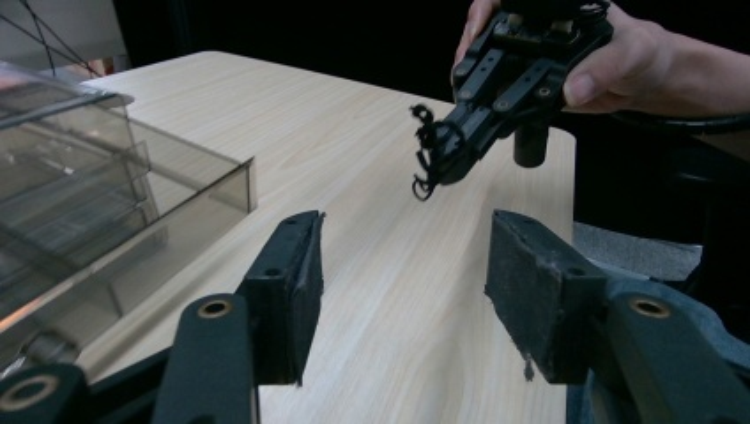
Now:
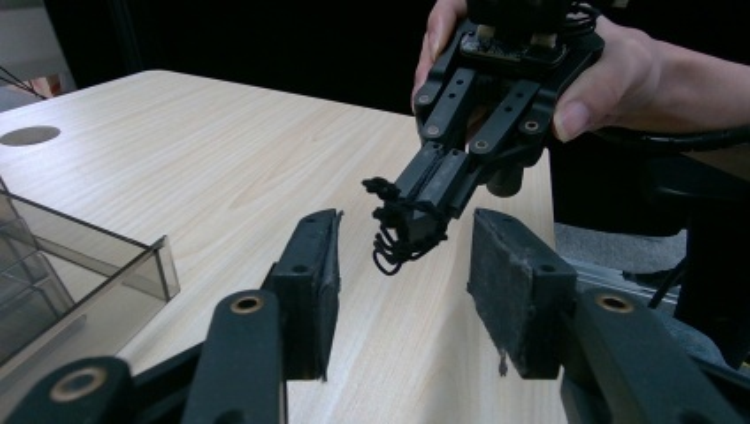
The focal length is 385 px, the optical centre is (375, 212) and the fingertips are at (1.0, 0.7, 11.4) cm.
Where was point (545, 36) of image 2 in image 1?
[563, 22]
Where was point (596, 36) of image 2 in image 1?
[607, 23]
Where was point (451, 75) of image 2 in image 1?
[484, 54]
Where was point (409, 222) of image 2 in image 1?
[440, 155]
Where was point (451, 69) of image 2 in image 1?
[485, 50]
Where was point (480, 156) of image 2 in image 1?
[501, 113]
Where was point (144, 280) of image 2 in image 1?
[228, 195]
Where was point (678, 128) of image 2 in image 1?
[691, 113]
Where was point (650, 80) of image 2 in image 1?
[657, 63]
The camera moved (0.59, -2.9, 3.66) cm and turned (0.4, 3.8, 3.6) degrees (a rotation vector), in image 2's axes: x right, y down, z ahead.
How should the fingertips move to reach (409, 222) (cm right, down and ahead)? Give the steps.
Match in image 1: (440, 155)
Lens distortion: small
Without the rotation = (440, 155) rotated by (-0.4, -3.8, -3.6) degrees = (410, 155)
Shift in y = 155 − 222 = -67 px
Pixels from centre = 155 − 212 = -57 px
Depth = (focal length × move down − pixels from centre × move ahead) ÷ shift = (385 × (-2.9) − (-57) × 3.66) ÷ (-67) = (-1116.5 − (-208.62)) ÷ (-67) = -907.88 ÷ (-67) = 13.6 cm
Right of the camera = (x − centre x) × depth ÷ focal length = (409 − 375) × 13.6 ÷ 385 = 1.2 cm
Down from the camera = (y − centre y) × depth ÷ focal length = (222 − 212) × 13.6 ÷ 385 = 0.4 cm
From the fingertips = (right, down, depth) − fingertips = (1.2, 0.4, 13.6) − (1.0, 0.7, 11.4) = (0.2, -0.3, 2.2) cm
Between the fingers? no
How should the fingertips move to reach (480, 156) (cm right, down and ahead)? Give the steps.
Match in image 1: (501, 113)
Lens distortion: small
Without the rotation = (501, 113) rotated by (-0.4, -3.8, -3.6) degrees = (467, 111)
Shift in y = 111 − 156 = -45 px
Pixels from centre = 111 − 212 = -101 px
Depth = (focal length × move down − pixels from centre × move ahead) ÷ shift = (385 × (-2.9) − (-101) × 3.66) ÷ (-45) = (-1116.5 − (-369.66)) ÷ (-45) = -746.84 ÷ (-45) = 16.6 cm
Right of the camera = (x − centre x) × depth ÷ focal length = (480 − 375) × 16.6 ÷ 385 = 4.5 cm
Down from the camera = (y − centre y) × depth ÷ focal length = (156 − 212) × 16.6 ÷ 385 = -2.4 cm
From the fingertips = (right, down, depth) − fingertips = (4.5, -2.4, 16.6) − (1.0, 0.7, 11.4) = (3.5, -3.1, 5.2) cm
Between the fingers? no
